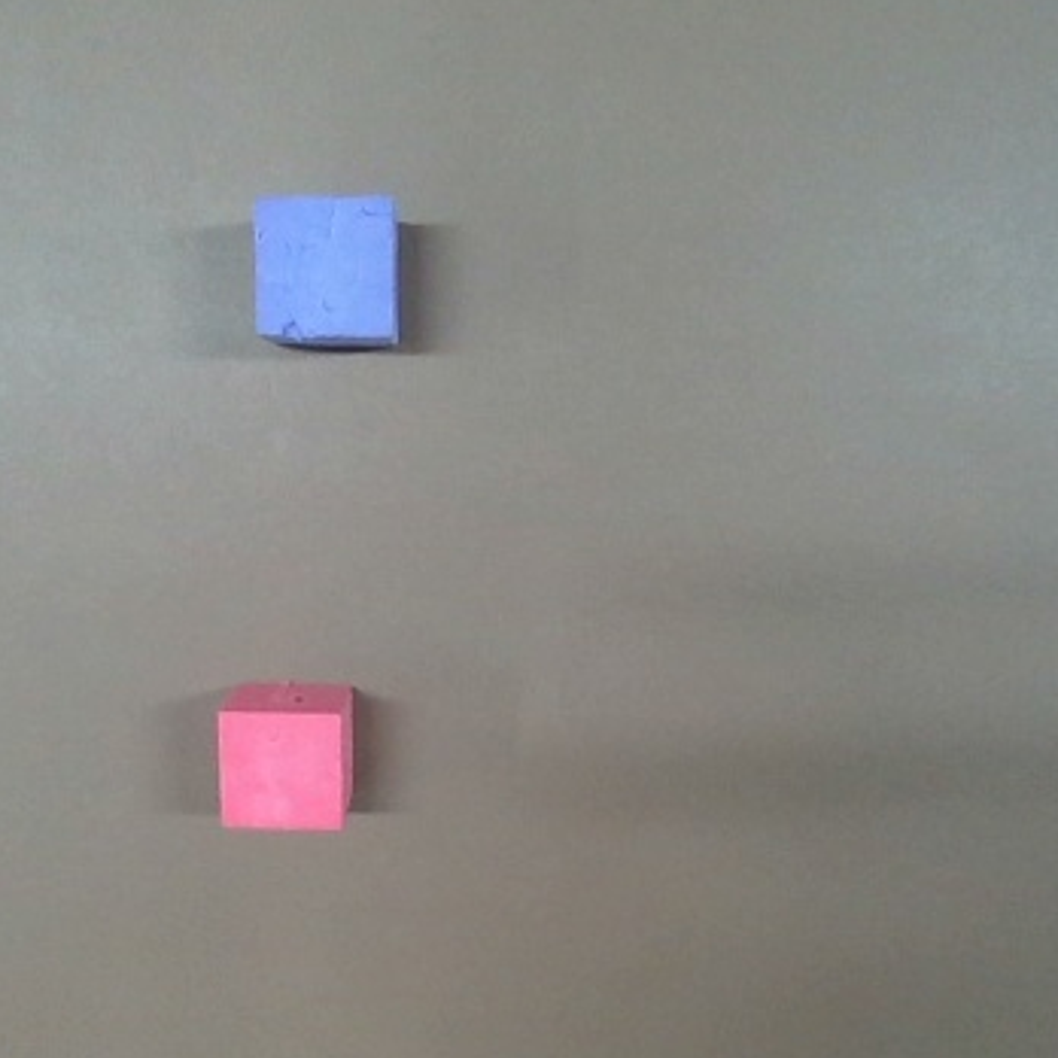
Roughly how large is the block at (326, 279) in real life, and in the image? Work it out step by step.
Real span ≈ 6.3 cm
Edges: (326, 199), (326, 348)
Apparent span = 348 − 199 = 149 px
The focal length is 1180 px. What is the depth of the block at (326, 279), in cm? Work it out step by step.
Depth = focal length × real span ÷ apparent span = 1180 × 6.3 ÷ 149 = 49.9 cm
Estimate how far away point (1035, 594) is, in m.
0.599
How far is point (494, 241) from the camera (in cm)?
56.8
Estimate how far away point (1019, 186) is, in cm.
55.6
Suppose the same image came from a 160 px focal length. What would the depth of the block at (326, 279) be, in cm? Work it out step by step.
Depth = focal length × real span ÷ apparent span = 160 × 6.3 ÷ 149 = 6.8 cm
